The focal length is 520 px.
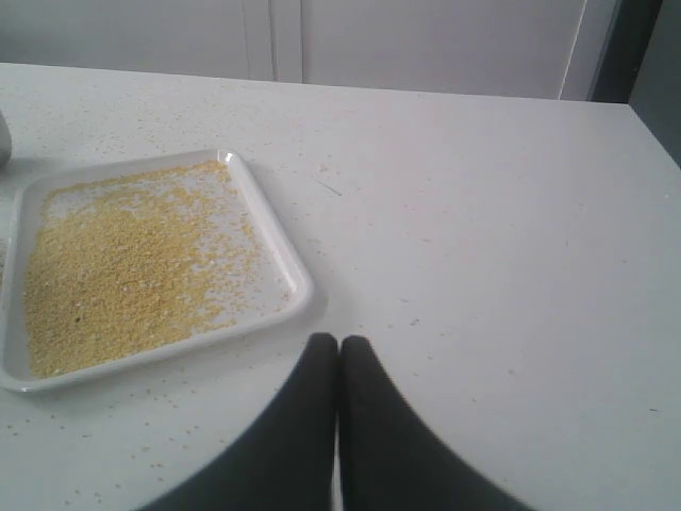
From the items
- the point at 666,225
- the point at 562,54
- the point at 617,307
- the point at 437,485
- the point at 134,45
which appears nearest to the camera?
the point at 437,485

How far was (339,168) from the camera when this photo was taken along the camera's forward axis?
0.527 meters

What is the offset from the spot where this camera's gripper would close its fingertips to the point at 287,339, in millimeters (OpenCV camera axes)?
(-33, 36, 220)

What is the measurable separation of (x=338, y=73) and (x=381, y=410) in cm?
105.1

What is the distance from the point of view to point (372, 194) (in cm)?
48.6

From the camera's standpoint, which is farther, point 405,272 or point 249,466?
point 405,272

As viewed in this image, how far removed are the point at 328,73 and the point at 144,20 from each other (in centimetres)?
38.7

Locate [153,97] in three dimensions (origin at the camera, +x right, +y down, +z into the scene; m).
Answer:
(-0.238, -0.176, 0.676)

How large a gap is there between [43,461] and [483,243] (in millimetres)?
330

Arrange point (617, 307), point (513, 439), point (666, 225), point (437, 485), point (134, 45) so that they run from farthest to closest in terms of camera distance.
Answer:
point (134, 45), point (666, 225), point (617, 307), point (513, 439), point (437, 485)

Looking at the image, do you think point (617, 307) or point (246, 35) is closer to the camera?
point (617, 307)

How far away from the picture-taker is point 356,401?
0.087m

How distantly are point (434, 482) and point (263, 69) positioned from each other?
110.4 cm

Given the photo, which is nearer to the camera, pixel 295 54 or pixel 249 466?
pixel 249 466

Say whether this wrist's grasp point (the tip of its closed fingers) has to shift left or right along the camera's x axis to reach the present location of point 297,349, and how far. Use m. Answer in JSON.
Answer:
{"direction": "left", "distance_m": 0.026}

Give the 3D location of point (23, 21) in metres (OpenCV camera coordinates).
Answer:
(-0.664, -0.449, 1.112)

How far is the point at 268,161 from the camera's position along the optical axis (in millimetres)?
539

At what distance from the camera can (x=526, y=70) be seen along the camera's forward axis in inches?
40.41

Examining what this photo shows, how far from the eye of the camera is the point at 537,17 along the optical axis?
3.181ft

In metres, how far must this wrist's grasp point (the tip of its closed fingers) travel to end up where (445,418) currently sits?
0.196

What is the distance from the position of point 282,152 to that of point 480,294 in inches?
10.75

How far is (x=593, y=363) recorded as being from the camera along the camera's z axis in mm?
327

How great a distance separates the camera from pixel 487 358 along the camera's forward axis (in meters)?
0.329

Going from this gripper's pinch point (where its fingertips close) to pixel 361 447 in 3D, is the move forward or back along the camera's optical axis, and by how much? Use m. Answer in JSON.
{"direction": "back", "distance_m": 0.047}

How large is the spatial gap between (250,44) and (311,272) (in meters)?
0.800

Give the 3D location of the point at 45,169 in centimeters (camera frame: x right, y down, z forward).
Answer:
(-28.7, -6.4, 51.7)

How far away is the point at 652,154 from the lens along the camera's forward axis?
555 millimetres
